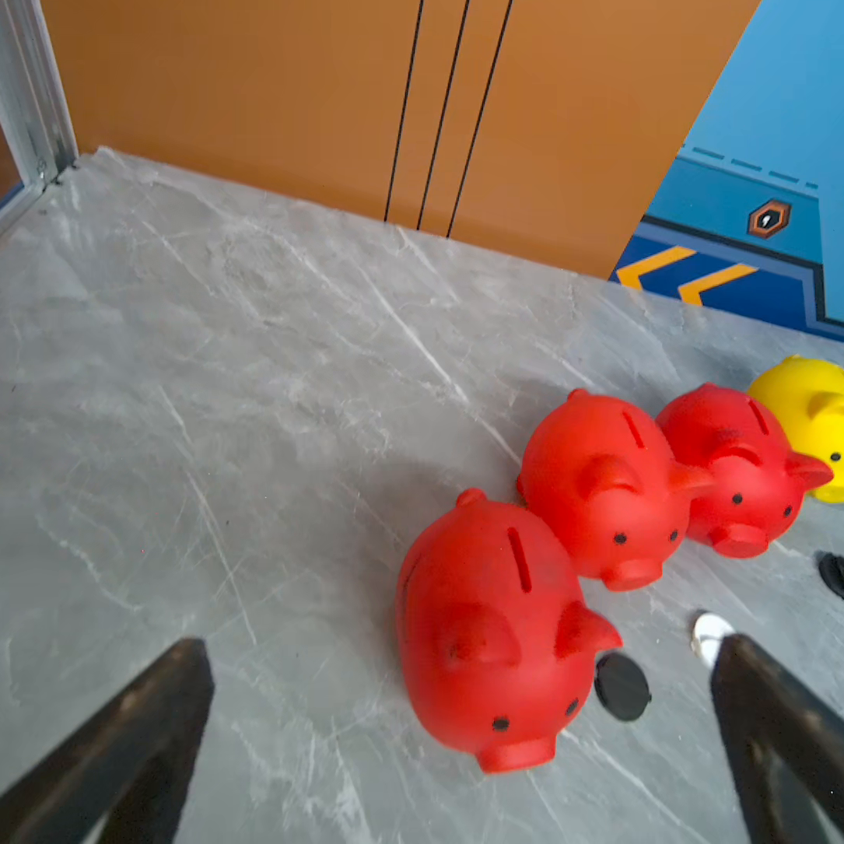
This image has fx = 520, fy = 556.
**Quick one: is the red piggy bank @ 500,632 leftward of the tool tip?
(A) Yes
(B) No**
(B)

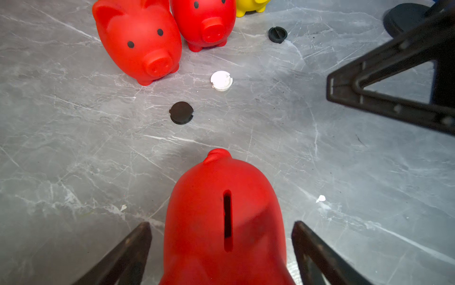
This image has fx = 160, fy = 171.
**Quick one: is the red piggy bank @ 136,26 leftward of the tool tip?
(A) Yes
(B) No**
(A)

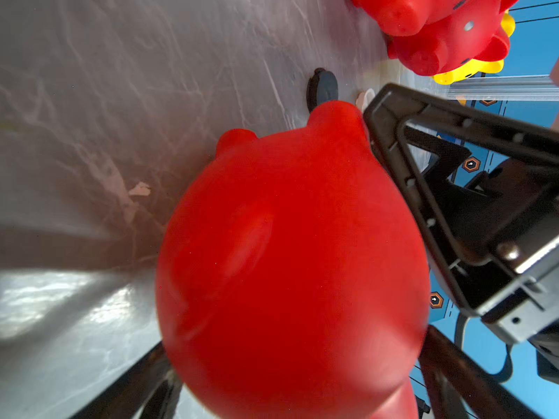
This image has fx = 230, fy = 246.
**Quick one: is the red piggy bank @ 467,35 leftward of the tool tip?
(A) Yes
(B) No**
(B)

